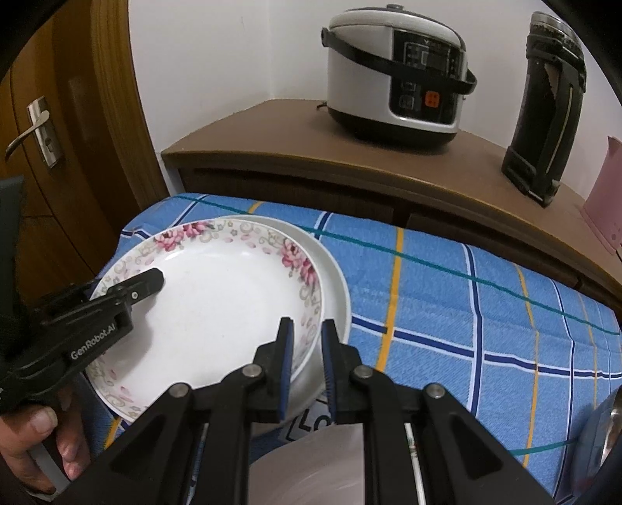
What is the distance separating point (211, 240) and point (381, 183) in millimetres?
184

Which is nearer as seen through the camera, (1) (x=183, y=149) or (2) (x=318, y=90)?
(1) (x=183, y=149)

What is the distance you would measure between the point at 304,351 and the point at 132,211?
37.8 cm

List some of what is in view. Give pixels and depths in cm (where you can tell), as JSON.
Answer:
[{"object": "black flask", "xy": [544, 104]}, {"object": "blue checked cloth", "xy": [466, 310], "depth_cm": 16.6}, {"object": "rice cooker", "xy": [396, 74], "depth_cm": 18.9}, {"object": "plain white dish", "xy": [319, 466], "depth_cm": 9.2}, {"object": "wooden cabinet", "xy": [292, 147], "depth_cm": 27.1}, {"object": "flowered plate", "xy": [218, 310], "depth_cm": 16.0}]

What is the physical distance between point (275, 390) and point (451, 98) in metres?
0.351

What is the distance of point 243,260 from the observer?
18.9cm

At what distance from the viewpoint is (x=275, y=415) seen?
6.2cm

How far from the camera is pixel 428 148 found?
287 mm

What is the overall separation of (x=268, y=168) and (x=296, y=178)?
3.7 cm

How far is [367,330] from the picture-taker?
16.3cm

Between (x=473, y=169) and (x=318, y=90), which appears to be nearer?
(x=473, y=169)

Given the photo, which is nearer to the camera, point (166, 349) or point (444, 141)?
point (166, 349)

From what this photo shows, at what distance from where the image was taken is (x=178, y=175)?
0.366 meters

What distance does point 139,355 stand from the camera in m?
0.129

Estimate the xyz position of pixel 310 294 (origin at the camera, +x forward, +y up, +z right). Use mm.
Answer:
(152, -19, 4)

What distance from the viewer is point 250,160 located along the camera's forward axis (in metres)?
0.276

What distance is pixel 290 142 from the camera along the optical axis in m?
0.285

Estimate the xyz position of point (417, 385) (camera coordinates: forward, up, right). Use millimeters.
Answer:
(133, -82, 77)
